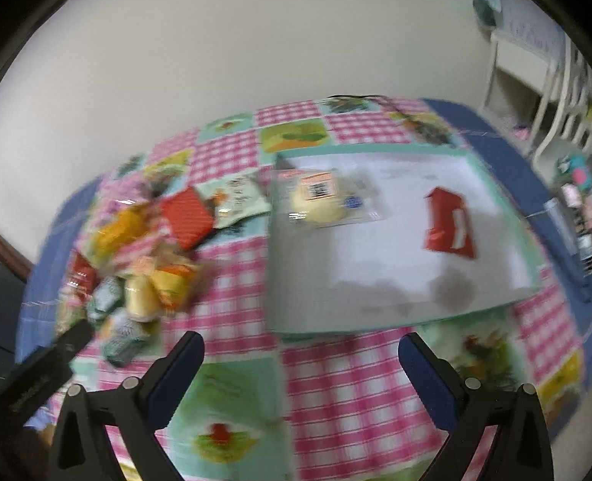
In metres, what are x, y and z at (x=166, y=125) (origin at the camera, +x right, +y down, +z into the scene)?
(-0.287, -0.265, 0.426)

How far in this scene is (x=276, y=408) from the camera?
0.154 meters

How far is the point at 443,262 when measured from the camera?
0.206m

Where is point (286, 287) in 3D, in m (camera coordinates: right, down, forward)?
(-0.009, 0.044, 0.216)

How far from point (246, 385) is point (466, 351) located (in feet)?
0.656

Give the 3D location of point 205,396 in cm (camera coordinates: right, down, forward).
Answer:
(-8.2, 13.5, 16.3)

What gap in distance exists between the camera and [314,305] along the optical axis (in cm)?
20.2

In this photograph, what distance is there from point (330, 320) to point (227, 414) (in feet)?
0.407

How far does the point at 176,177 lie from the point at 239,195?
0.164m

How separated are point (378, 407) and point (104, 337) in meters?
0.285

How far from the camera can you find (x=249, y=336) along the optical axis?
195 mm

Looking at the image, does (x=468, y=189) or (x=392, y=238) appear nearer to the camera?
(x=392, y=238)

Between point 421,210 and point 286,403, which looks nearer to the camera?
point 286,403

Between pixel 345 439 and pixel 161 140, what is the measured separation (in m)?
0.612

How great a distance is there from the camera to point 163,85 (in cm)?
35.6

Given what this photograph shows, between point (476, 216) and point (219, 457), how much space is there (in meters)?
0.378

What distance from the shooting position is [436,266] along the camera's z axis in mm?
205

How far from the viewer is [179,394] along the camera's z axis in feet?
0.230

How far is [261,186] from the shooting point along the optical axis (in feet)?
0.947

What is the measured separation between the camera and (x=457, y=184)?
26.4 centimetres

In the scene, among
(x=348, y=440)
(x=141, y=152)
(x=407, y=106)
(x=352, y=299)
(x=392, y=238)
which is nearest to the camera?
(x=348, y=440)

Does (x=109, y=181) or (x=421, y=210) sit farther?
(x=109, y=181)

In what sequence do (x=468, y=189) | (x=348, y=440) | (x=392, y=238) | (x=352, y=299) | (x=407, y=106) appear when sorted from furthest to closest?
(x=407, y=106) → (x=468, y=189) → (x=392, y=238) → (x=352, y=299) → (x=348, y=440)
